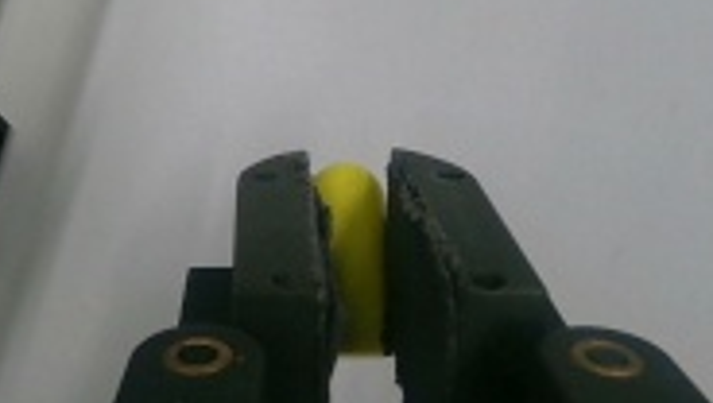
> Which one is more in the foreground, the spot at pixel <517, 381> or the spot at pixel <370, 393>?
The spot at pixel <517, 381>
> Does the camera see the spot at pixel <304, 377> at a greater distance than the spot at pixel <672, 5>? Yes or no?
No
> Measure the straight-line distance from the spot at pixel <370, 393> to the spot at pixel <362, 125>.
Roughly 4.8 cm
